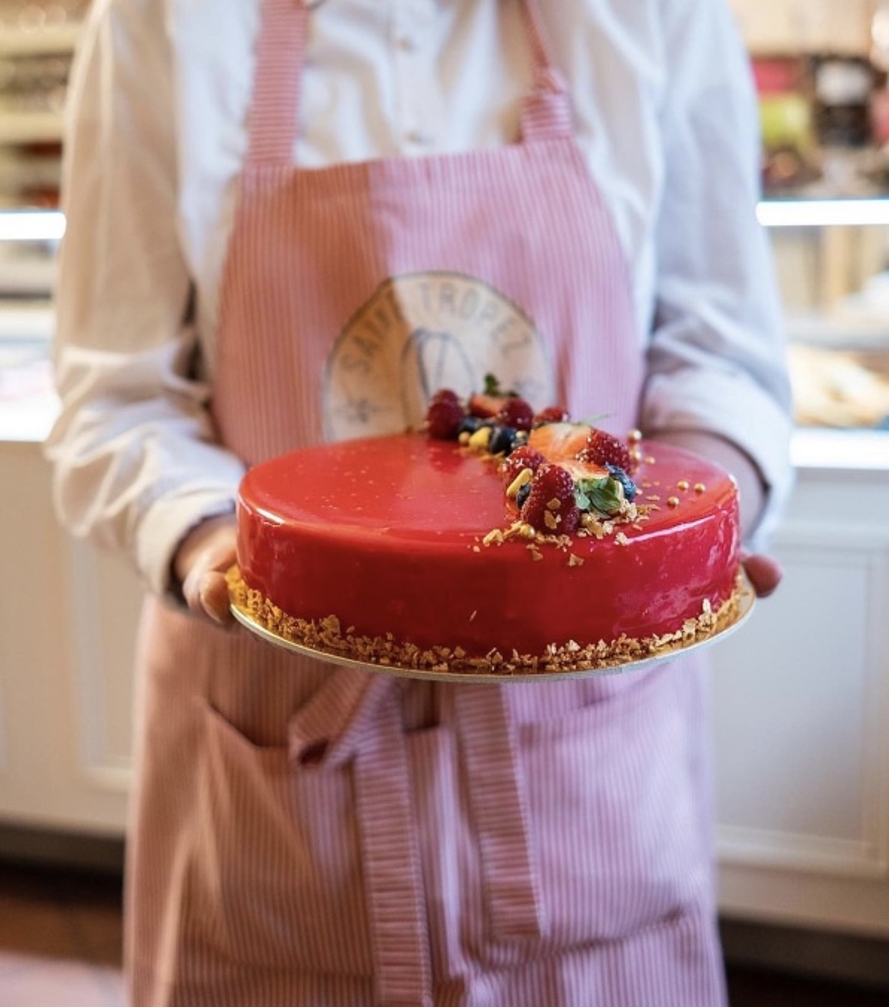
Give me the range from the camera to the cake at (481,555). Roughly is fine.
Answer: Approximately 85 centimetres.
Give me the range from the camera to the raspberry at (552,502). Roughly is fine.
Answer: Approximately 85 centimetres.
Give me the range from the camera to the apron waist tie at (501,813). Roughly is fine.
Answer: Approximately 102 centimetres.
Give me the range from the camera to the surface at (76,433). Roughly is fine.
Answer: Approximately 109 centimetres.
Give me the range from the camera to the surface at (364,418). Roughly is fine.
Answer: Approximately 107 centimetres.
